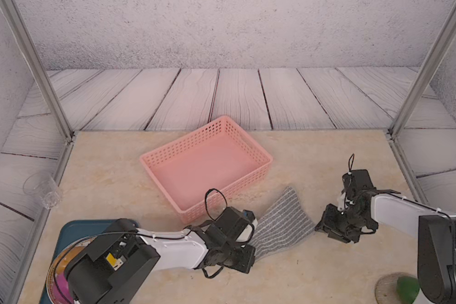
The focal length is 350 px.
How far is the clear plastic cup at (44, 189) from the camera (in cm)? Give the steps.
Edges: (27, 176), (60, 202)
Actual span ≈ 11.9 cm
Apparent span = √((60 - 27)² + (202 - 176)²) = 42 px
Distance = focal length × actual span / apparent span = 350 × 11.9 / 42 = 99.2 cm
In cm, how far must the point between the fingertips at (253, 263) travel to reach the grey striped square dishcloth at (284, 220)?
14.1
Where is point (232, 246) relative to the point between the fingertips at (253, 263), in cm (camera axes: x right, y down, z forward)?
-6.0, -7.3, -10.9
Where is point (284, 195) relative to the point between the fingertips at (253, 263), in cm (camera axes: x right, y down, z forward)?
9.6, -17.2, 6.8
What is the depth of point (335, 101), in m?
1.18
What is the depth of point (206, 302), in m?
0.85
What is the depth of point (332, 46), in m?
1.03
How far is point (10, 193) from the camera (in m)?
0.94
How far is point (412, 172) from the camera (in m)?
1.18
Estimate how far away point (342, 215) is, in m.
0.84
